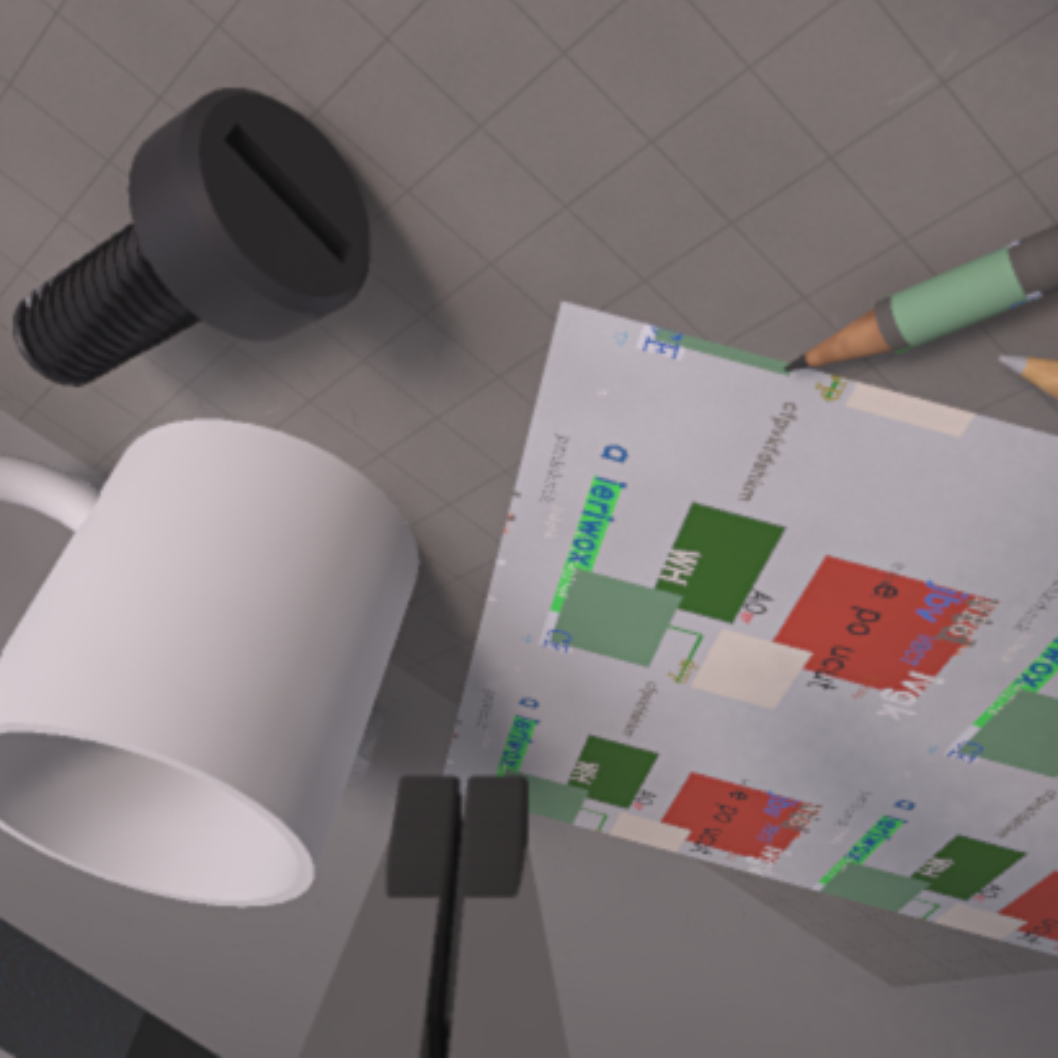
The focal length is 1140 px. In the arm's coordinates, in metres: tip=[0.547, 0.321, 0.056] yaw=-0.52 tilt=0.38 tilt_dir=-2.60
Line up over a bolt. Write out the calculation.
Bolt: at (212, 236)
Where the gripper would land: (608, 275)
Gap right in the picture ≈ -0.052 m
Gap up in the picture ≈ 0.028 m
Picture right, in the arm's axes = (cos(yaw), sin(yaw)) = (cos(-0.52), sin(-0.52)) = (0.868, -0.497)
Picture up, in the arm's axes = (-sin(yaw), cos(yaw)) = (0.497, 0.868)
Move = gap right × picture right + gap up × picture up = -0.052 × (0.868, -0.497) + 0.028 × (0.497, 0.868) = (-0.031, 0.050) m
New position = tip + move = (0.547, 0.321) + (-0.031, 0.050) = (0.516, 0.371) m
Distance to move = √((-0.031)² + 0.050²) = 0.059 m
Lined up before moving (within 0.02 m)? 0.059 ≥ 0.02, so no
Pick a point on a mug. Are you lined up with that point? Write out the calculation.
Mug: at (163, 654)
Where the gripper would land: (608, 275)
Gap right in the picture ≈ -0.072 m
Gap up in the picture ≈ -0.054 m
Picture right, in the arm's axes = (cos(yaw), sin(yaw)) = (cos(-0.52), sin(-0.52)) = (0.868, -0.497)
Picture up, in the arm's axes = (-sin(yaw), cos(yaw)) = (0.497, 0.868)
Move = gap right × picture right + gap up × picture up = -0.072 × (0.868, -0.497) + (-0.054) × (0.497, 0.868) = (-0.089, -0.011) m
New position = tip + move = (0.547, 0.321) + (-0.089, -0.011) = (0.458, 0.310) m
Distance to move = √((-0.089)² + (-0.011)²) = 0.090 m
Lined up (within 0.02 m)? 0.090 ≥ 0.02, so no
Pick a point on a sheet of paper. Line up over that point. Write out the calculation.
Sheet of paper: at (940, 669)
Where the gripper would land: (608, 275)
Gap right in the picture ≈ 0.082 m
Gap up in the picture ≈ -0.103 m
Picture right, in the arm's axes = (cos(yaw), sin(yaw)) = (cos(-0.52), sin(-0.52)) = (0.868, -0.497)
Picture up, in the arm's axes = (-sin(yaw), cos(yaw)) = (0.497, 0.868)
Move = gap right × picture right + gap up × picture up = 0.082 × (0.868, -0.497) + (-0.103) × (0.497, 0.868) = (0.020, -0.130) m
New position = tip + move = (0.547, 0.321) + (0.020, -0.130) = (0.567, 0.191) m
Distance to move = √(0.020² + (-0.130)²) = 0.132 m
Lined up before moving (within 0.02 m)? 0.132 ≥ 0.02, so no
